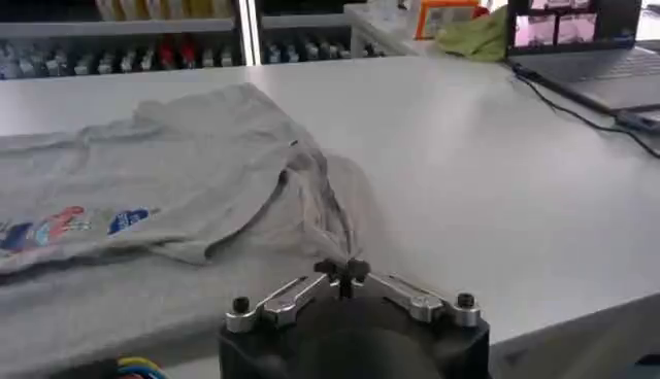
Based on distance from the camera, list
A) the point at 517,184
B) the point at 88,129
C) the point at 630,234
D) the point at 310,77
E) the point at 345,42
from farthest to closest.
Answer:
the point at 345,42
the point at 310,77
the point at 88,129
the point at 517,184
the point at 630,234

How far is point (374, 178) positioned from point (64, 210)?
11.84 inches

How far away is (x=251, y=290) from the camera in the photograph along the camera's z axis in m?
0.254

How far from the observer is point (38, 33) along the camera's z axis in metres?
1.098

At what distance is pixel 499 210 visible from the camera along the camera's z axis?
33.8 cm

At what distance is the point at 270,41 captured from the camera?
1474 mm

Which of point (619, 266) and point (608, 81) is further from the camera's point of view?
point (608, 81)

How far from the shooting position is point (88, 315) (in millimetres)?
232

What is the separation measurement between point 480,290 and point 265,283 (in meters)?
0.165

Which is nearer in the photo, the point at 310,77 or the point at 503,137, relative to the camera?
the point at 503,137

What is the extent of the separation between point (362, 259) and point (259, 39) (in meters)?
1.154

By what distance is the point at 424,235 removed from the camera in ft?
1.011

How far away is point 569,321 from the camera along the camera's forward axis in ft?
0.805

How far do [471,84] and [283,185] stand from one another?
432 mm

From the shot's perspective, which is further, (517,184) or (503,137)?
(503,137)

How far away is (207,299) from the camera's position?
0.245 m

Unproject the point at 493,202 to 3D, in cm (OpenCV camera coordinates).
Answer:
(16.3, 0.7, 34.8)

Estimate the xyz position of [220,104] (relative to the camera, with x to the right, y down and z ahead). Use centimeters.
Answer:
(-16.8, -13.4, 50.2)

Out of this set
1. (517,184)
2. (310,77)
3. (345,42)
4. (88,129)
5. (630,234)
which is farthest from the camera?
(345,42)

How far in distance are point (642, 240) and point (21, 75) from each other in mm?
1662

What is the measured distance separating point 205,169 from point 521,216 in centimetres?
32.9

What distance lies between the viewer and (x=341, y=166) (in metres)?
0.389

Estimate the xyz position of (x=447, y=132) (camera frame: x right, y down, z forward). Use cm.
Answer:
(15.3, -8.6, 46.1)
